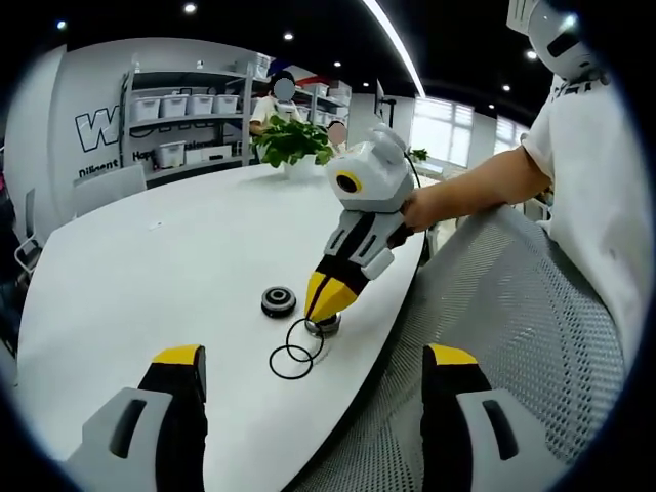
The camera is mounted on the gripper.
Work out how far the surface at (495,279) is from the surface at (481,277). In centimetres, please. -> 2.8 centimetres
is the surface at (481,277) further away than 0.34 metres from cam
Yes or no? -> No
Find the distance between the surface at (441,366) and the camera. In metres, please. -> 0.079 metres
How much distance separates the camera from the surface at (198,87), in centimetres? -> 188.2 centimetres
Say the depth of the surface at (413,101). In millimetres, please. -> 4377 millimetres
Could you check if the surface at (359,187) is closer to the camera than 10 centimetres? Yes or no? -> No
